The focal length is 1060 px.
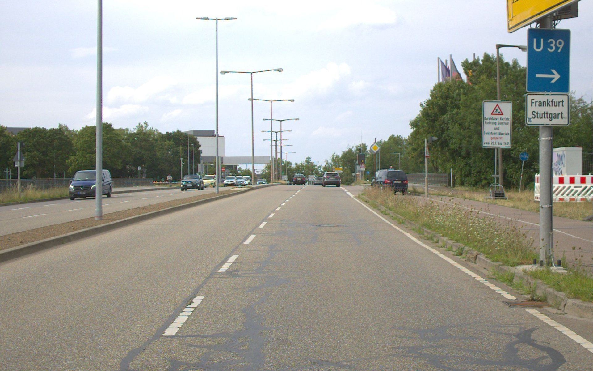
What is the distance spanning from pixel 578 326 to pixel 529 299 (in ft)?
6.87

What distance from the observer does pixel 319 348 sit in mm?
8862

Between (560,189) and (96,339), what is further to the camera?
(560,189)

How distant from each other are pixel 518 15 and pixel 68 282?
7.25m

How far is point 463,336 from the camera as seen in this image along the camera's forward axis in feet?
31.5

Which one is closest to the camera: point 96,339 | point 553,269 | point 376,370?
point 376,370

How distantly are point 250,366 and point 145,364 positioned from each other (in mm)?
815

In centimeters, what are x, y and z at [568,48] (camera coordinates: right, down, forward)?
(376, -181, 1454)

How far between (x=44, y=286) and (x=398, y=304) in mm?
4568

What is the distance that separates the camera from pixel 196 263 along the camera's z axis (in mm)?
16483

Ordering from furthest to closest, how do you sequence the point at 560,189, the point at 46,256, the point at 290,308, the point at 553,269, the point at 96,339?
1. the point at 560,189
2. the point at 46,256
3. the point at 553,269
4. the point at 290,308
5. the point at 96,339

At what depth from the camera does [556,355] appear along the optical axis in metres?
8.68

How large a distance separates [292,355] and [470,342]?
1713 mm

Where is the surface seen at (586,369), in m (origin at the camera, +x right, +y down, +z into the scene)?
(2.25, 1.43, 8.13)

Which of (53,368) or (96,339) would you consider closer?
(53,368)

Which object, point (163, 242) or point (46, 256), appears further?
point (163, 242)

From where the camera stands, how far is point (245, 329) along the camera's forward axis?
9.87 m

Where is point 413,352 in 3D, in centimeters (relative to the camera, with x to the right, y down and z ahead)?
(98, 140, 875)

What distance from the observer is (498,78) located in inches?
2915

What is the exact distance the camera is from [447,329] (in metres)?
10.1

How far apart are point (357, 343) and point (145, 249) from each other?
1069cm

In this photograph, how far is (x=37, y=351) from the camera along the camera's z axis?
27.9ft

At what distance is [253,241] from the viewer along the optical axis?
21.4 m
